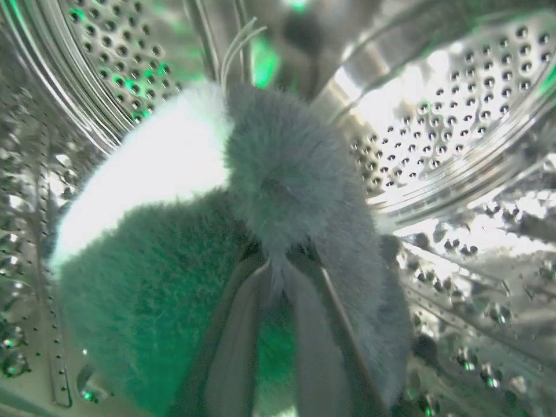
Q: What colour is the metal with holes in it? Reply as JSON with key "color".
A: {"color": "silver"}
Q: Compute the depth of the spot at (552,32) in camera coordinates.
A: ~22.7 centimeters
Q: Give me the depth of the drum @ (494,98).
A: ~26.1 centimeters
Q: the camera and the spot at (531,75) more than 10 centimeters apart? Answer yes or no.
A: Yes
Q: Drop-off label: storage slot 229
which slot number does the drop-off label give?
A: Slot 229
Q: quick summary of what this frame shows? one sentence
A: Gripper jaws are at a fuzzy plush-looking object inside a shiny, perforated metal drum, with some green light or tint.
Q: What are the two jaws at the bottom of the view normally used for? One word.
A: Gripping
